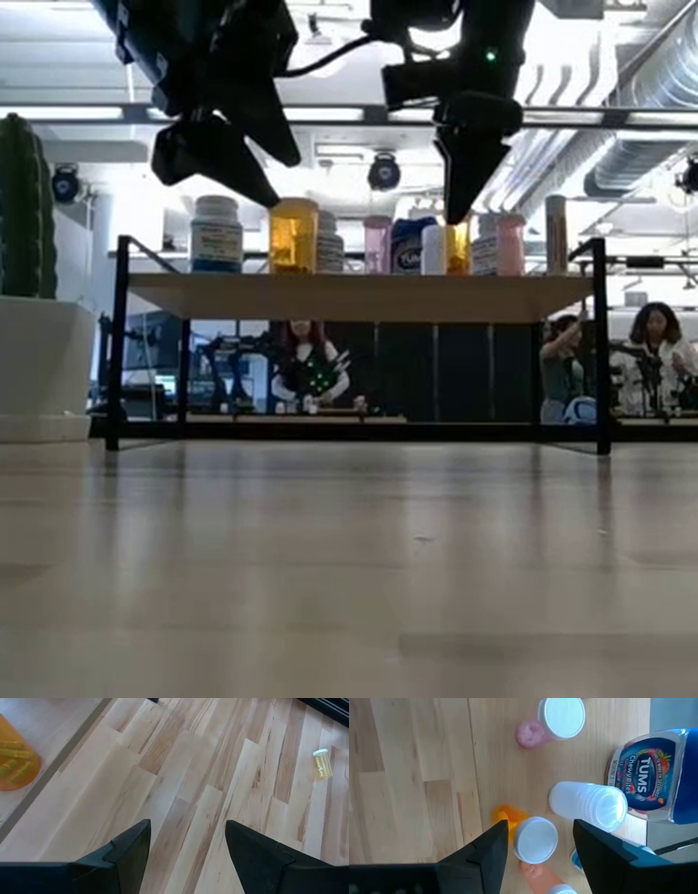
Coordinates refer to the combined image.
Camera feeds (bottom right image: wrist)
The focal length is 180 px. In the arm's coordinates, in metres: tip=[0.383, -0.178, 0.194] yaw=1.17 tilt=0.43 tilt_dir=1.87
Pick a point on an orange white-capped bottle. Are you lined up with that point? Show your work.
Orange white-capped bottle: pixel (536, 839)
Spot straight below the gripper: (544, 826)
Gap right in the image ≈ -0.007 m
Gap up in the image ≈ -0.006 m
Image right, in the arm's axes = (cos(yaw), sin(yaw)) = (cos(1.17), sin(1.17)) = (0.390, 0.921)
Image up, in the arm's axes = (-sin(yaw), cos(yaw)) = (-0.921, 0.390)
Move = gap right * image right + gap up * image up = -0.007 * (0.390, 0.921) + (-0.006) * (-0.921, 0.390) = (0.003, -0.009) m
New position = tip + move = (0.383, -0.178) + (0.003, -0.009) = (0.386, -0.187) m
Distance to move = sqrt(0.003^2 + (-0.009)^2) = 0.009 m
Lined up (within 0.02 m)? 0.009 < 0.02, so yes
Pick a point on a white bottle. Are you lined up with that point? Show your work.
White bottle: pixel (589, 803)
Spot straight below the gripper: (544, 826)
Gap right in the image ≈ 0.033 m
Gap up in the image ≈ 0.013 m
Image right, in the arm's axes = (cos(yaw), sin(yaw)) = (cos(1.17), sin(1.17)) = (0.390, 0.921)
Image up, in the arm's axes = (-sin(yaw), cos(yaw)) = (-0.921, 0.390)
Move = gap right * image right + gap up * image up = 0.033 * (0.390, 0.921) + 0.013 * (-0.921, 0.390) = (0.001, 0.035) m
New position = tip + move = (0.383, -0.178) + (0.001, 0.035) = (0.384, -0.143) m
Distance to move = sqrt(0.001^2 + 0.035^2) = 0.035 m
Lined up (within 0.02 m)? 0.035 >= 0.02, so no
